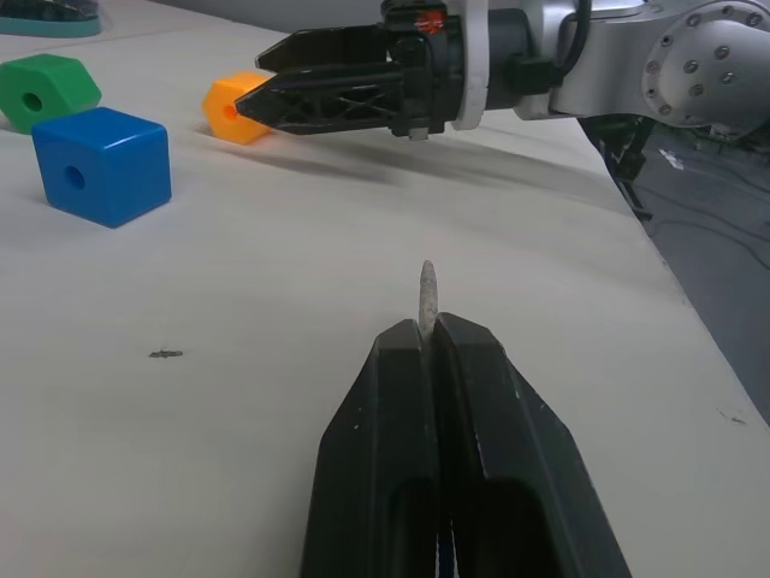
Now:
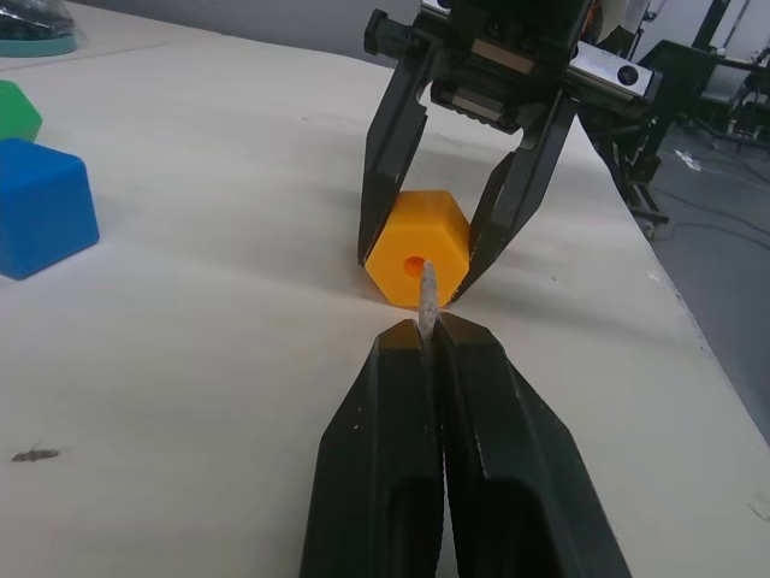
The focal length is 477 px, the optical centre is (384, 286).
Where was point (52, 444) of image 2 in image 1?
[176, 347]
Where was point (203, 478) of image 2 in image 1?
[299, 374]
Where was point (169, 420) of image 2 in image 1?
[262, 334]
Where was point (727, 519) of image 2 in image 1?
[700, 417]
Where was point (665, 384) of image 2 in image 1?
[654, 326]
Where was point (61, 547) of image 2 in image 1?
[204, 413]
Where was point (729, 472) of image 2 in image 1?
[703, 388]
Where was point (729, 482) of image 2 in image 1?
[703, 394]
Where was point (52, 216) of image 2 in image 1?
[140, 174]
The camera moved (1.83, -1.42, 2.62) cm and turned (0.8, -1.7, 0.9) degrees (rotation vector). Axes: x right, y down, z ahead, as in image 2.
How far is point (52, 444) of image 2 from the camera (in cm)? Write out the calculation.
In image 1: (176, 347)
Lens distortion: small
Corrected for the turn = (176, 347) rotated by (-0.8, 1.7, -0.9) degrees = (193, 356)
Disparity in x = 193 - 52 = 141 px
Pixels from centre = 193 - 384 = -191 px
Depth = (focal length × move right - pixels from centre × move ahead) / disparity = (477 × 1.83 - (-191) × 2.62) / 141 = (872.91 - (-500.42)) / 141 = 1373.33 / 141 = 9.7 cm
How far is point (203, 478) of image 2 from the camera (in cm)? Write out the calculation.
In image 1: (299, 374)
Lens distortion: small
Corrected for the turn = (299, 374) rotated by (-0.8, 1.7, -0.9) degrees = (315, 382)
Disparity in x = 315 - 203 = 112 px
Pixels from centre = 315 - 384 = -69 px
Depth = (focal length × move right - pixels from centre × move ahead) / disparity = (477 × 1.83 - (-69) × 2.62) / 112 = (872.91 - (-180.78)) / 112 = 1053.69 / 112 = 9.4 cm
